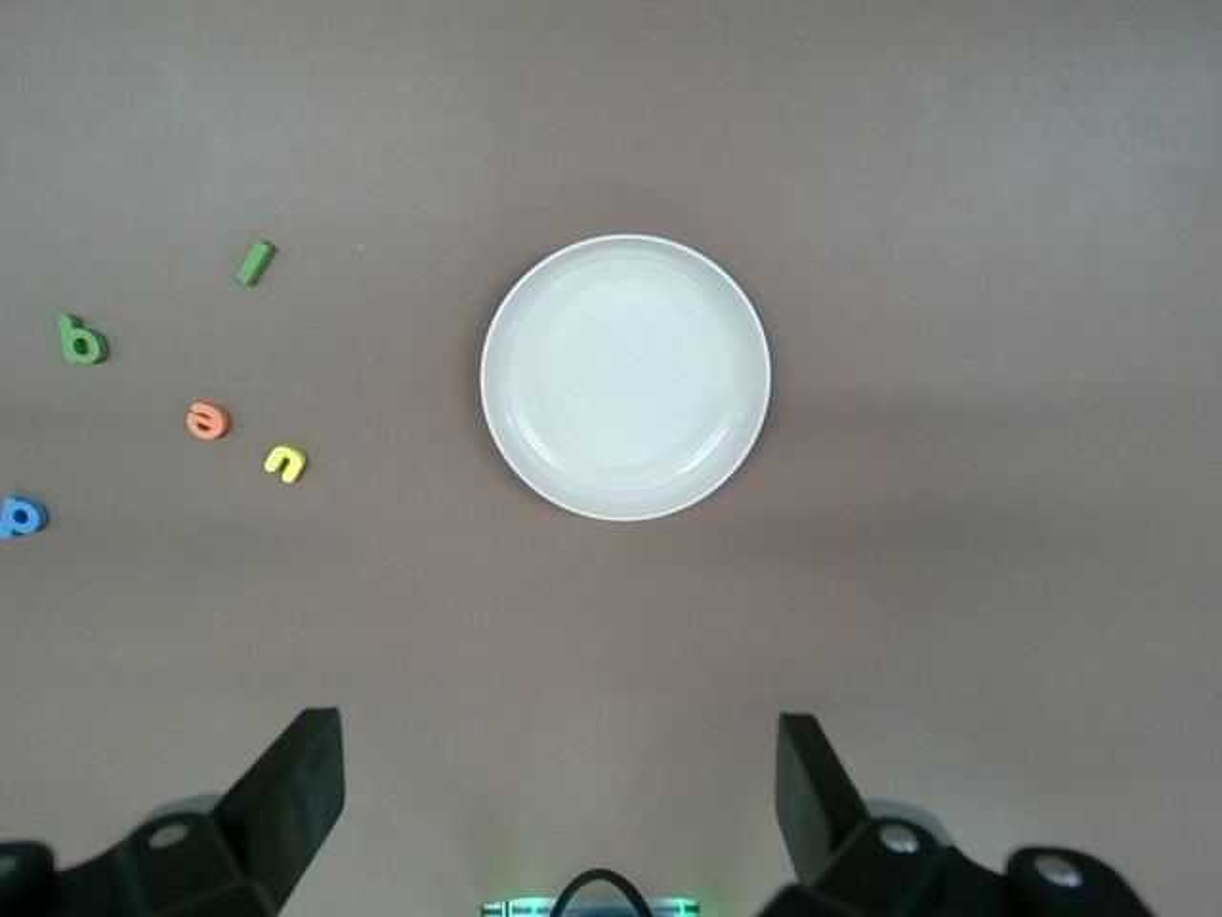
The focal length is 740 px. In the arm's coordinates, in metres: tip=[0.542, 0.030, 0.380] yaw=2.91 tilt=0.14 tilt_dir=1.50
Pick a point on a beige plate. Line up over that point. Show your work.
Beige plate: at (625, 375)
Where the gripper would land: (583, 410)
Offset right in the picture ≈ 0.030 m
Offset up in the picture ≈ 0.025 m
Picture right, in the arm's axes = (cos(yaw), sin(yaw)) = (cos(2.91), sin(2.91)) = (-0.973, 0.230)
Picture up, in the arm's axes = (-sin(yaw), cos(yaw)) = (-0.230, -0.973)
Move = offset right × picture right + offset up × picture up = 0.030 × (-0.973, 0.230) + 0.025 × (-0.230, -0.973) = (-0.035, -0.017) m
Target = tip + move = (0.542, 0.030) + (-0.035, -0.017) = (0.507, 0.013) m
Distance to move = √((-0.035)² + (-0.017)²) = 0.039 m
Lined up before the move (within 0.02 m)? 0.039 ≥ 0.02, so no
